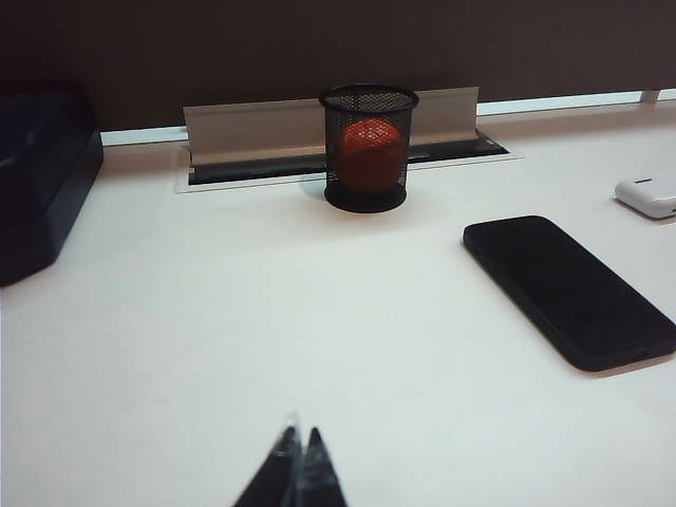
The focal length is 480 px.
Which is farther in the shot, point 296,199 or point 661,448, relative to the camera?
point 296,199

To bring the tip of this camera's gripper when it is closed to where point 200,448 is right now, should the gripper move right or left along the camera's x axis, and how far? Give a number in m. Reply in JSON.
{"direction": "left", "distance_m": 0.066}

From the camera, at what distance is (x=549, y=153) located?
58.0 centimetres

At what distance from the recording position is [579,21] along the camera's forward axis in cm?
64.1

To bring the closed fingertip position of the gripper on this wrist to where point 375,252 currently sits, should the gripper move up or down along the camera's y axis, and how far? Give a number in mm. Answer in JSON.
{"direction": "up", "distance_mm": 39}

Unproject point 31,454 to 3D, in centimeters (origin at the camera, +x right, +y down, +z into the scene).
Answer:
(-16.2, 10.3, 24.5)

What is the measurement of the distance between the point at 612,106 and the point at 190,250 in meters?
0.670

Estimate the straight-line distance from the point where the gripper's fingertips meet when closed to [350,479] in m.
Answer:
0.155

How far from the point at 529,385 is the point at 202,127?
17.96 inches

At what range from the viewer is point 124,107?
566mm

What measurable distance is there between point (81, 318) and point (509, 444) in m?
0.286

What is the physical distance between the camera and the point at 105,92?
1.811ft

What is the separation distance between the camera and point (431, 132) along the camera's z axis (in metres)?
0.638

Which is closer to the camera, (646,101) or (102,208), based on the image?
(102,208)

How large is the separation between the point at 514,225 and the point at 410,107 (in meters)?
0.138

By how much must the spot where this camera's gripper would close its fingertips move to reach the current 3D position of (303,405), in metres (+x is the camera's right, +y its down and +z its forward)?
(-0.015, 0.047, 0.175)

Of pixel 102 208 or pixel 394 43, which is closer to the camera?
pixel 102 208

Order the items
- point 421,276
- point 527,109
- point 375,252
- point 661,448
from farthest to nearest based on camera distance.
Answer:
point 527,109, point 375,252, point 421,276, point 661,448

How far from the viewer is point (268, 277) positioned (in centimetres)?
37.2

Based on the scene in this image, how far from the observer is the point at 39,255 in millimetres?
377

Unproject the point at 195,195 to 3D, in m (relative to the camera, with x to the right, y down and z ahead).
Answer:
(-0.155, -0.060, 0.492)

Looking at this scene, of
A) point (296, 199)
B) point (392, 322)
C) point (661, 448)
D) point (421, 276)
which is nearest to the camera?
point (661, 448)

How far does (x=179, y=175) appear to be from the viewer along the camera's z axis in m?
0.533

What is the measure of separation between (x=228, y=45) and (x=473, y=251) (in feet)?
1.230

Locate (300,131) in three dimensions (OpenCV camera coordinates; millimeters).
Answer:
(-58, -153, 596)

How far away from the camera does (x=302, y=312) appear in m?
0.338

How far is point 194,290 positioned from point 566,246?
29.3 cm
